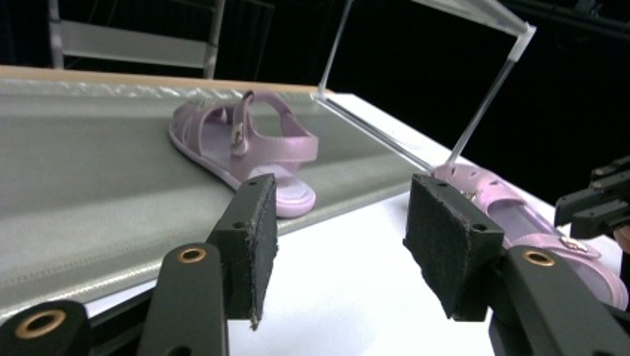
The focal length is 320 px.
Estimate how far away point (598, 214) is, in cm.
24.2
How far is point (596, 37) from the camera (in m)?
0.97
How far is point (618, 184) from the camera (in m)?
0.27
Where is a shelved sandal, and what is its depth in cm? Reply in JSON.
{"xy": [216, 137], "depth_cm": 32.3}
